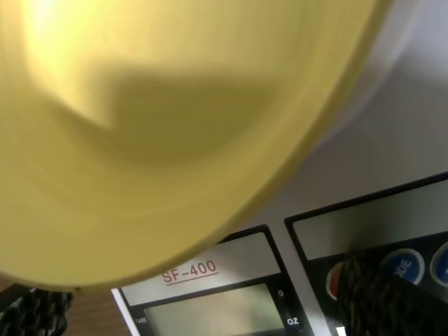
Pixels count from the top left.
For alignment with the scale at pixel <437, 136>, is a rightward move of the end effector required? yes
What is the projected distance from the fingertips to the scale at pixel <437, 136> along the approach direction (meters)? 0.008
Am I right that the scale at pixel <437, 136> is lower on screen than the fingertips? no
